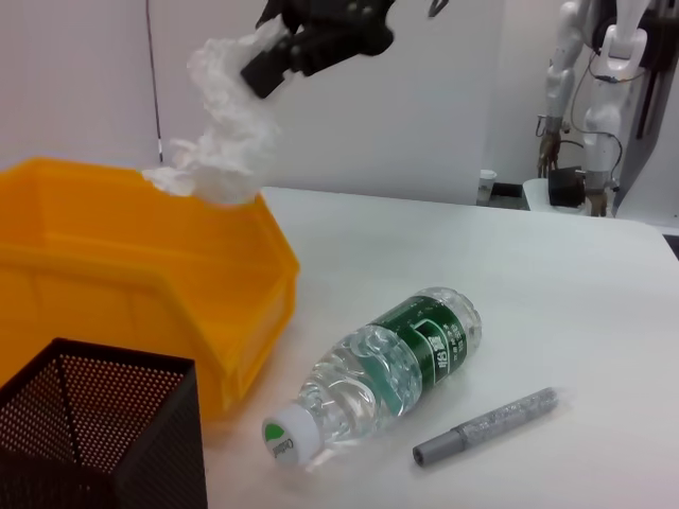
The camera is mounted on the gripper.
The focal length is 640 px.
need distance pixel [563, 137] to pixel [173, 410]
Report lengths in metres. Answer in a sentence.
The 3D distance between pixel [563, 137] and pixel [173, 410] comes to 2.38 metres.
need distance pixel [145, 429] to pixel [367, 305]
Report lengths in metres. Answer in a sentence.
The 3D distance between pixel [145, 429] and pixel [367, 305] comes to 0.32 metres.
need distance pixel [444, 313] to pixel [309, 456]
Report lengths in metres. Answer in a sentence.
The 3D distance between pixel [444, 313] and pixel [309, 456] comes to 0.14 metres.
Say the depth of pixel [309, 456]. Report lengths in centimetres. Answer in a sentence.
In camera coordinates, pixel [309, 456] has a depth of 36 centimetres.
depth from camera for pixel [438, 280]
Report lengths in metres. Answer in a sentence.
The camera sees pixel [438, 280] at a depth of 0.60 metres.
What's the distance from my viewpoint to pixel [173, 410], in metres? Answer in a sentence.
The distance from the camera to pixel [173, 410] is 0.27 metres.
